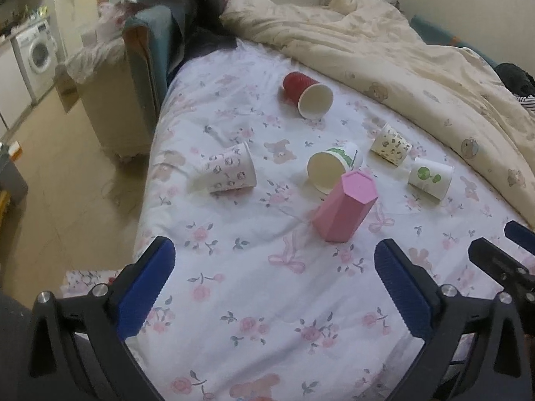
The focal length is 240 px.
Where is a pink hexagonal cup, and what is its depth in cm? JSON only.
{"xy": [352, 198], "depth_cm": 25.8}
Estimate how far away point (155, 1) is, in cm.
51.8
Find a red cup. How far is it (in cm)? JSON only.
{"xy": [311, 97], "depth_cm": 49.1}
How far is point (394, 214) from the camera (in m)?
0.355
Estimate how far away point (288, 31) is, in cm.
73.8
